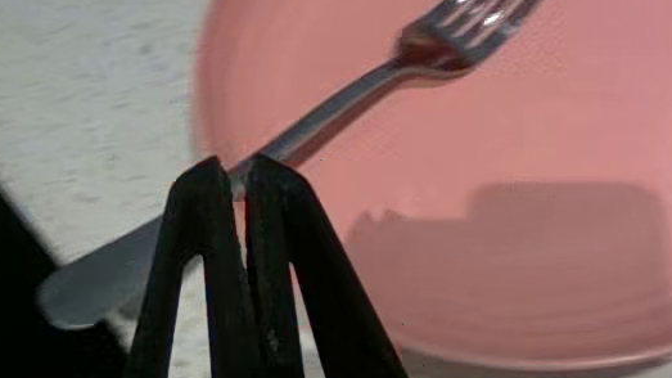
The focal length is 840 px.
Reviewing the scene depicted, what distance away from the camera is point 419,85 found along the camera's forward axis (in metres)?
0.290

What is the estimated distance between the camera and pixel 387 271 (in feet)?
0.863

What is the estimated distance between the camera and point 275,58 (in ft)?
0.977

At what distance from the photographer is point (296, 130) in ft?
0.918

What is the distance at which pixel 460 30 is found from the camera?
0.958ft
